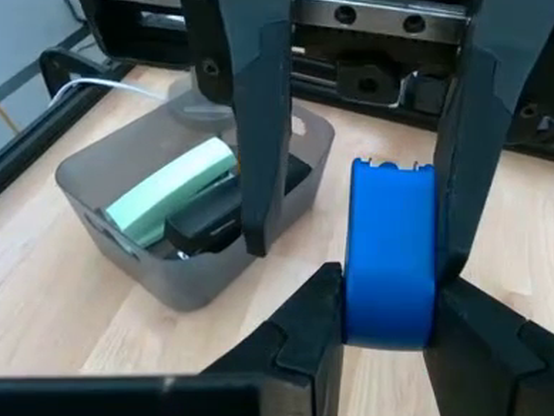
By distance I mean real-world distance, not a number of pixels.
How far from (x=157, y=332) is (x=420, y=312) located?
30.7 centimetres

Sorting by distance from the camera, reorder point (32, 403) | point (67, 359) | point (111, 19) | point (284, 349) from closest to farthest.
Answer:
point (32, 403) < point (284, 349) < point (111, 19) < point (67, 359)

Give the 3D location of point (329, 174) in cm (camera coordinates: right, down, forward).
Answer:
(5.6, -3.5, 47.8)

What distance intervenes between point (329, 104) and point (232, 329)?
0.311 m

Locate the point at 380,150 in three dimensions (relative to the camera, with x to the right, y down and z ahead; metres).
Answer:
(0.118, -0.065, 0.508)

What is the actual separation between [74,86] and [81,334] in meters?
0.296

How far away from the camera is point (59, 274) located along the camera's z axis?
0.393m

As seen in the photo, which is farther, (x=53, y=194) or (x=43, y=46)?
(x=43, y=46)

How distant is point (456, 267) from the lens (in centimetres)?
8.4

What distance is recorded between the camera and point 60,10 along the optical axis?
241.8cm

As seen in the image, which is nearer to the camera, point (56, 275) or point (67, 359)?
point (67, 359)

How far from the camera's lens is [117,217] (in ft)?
1.259

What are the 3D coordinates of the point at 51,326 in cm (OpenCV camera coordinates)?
(-16.3, 8.7, 36.2)

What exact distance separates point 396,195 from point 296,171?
32.3cm

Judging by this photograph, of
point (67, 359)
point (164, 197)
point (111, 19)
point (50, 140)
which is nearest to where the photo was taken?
point (111, 19)

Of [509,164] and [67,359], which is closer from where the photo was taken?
[67,359]

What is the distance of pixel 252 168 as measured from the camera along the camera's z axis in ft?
0.298

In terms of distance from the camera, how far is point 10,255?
1.323 ft

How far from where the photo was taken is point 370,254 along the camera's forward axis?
87 millimetres

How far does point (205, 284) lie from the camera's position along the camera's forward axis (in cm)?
35.2

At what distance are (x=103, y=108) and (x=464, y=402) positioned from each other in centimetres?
53.0

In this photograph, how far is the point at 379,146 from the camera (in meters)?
0.511

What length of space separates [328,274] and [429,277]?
22mm
